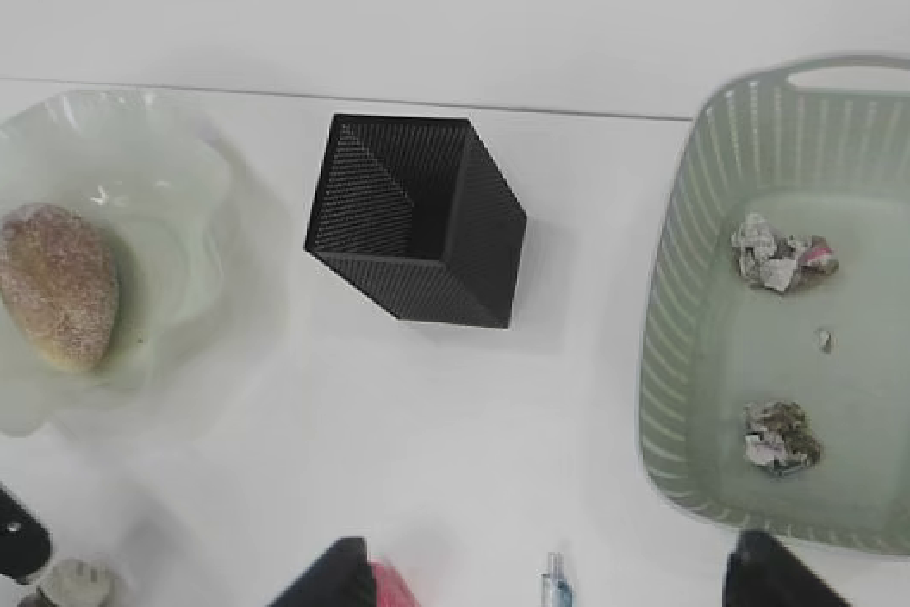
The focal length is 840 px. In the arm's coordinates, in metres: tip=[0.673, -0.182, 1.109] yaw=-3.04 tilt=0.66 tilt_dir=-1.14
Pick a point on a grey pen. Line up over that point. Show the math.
Grey pen: pixel (555, 587)
Going straight down, the gripper lands at: (690, 543)
Gap right in the image ≈ -0.069 m
Gap up in the image ≈ -0.021 m
Image right, in the arm's axes = (cos(yaw), sin(yaw)) = (cos(-3.04), sin(-3.04)) = (-0.995, -0.101)
Image up, in the arm's axes = (-sin(yaw), cos(yaw)) = (0.101, -0.995)
Move = gap right · image right + gap up · image up = -0.069 · (-0.995, -0.101) + (-0.021) · (0.101, -0.995) = (0.067, 0.028) m
New position = tip + move = (0.673, -0.182) + (0.067, 0.028) = (0.740, -0.154) m
Length of the move = √(0.067² + 0.028²) = 0.073 m
Lined up already (within 0.02 m)? 0.073 ≥ 0.02, so no
